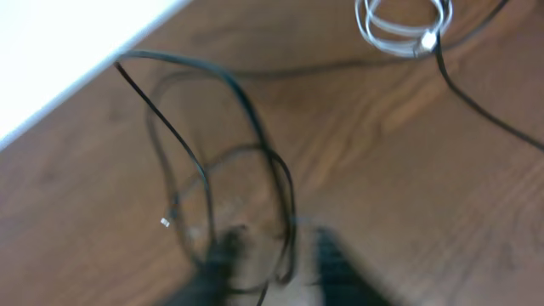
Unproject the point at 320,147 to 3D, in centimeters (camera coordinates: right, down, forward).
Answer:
(6.1, -0.5, 33.6)

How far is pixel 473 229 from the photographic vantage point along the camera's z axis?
0.28 metres

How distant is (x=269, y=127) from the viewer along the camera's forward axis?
35.5cm

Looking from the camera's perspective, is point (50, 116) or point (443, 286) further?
point (50, 116)

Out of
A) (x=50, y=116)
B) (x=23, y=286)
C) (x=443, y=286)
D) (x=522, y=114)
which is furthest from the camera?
(x=50, y=116)

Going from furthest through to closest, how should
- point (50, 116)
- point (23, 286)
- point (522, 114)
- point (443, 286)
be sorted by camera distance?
point (50, 116), point (23, 286), point (522, 114), point (443, 286)

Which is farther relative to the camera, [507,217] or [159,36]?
[159,36]

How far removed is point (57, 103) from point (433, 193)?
1.810 feet

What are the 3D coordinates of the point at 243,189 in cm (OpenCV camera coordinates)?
(-3.2, 4.7, 34.4)

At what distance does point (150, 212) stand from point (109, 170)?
94mm

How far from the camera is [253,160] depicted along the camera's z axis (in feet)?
1.15

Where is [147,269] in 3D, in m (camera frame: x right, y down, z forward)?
(-0.154, 0.148, 0.347)

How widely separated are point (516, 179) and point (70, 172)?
1.856 feet

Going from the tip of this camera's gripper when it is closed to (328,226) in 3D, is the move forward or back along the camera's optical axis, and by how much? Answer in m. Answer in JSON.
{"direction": "forward", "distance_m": 0.219}

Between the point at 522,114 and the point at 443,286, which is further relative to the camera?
the point at 522,114

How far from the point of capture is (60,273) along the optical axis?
0.37 meters

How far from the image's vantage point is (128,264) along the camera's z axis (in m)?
0.35

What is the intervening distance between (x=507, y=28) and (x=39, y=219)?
665 millimetres

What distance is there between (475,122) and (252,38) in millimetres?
298

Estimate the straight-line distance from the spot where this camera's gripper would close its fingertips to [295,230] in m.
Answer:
0.23

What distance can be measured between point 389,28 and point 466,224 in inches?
9.81

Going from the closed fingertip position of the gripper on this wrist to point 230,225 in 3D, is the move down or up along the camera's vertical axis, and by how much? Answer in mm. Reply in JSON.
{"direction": "down", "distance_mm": 55}

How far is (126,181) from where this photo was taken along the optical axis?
0.38 metres

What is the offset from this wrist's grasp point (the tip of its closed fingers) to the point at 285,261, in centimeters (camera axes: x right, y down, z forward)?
(1.8, 9.0, 22.0)

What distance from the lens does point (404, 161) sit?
12.32 inches

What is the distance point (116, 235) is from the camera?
366mm

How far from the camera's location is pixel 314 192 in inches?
12.81
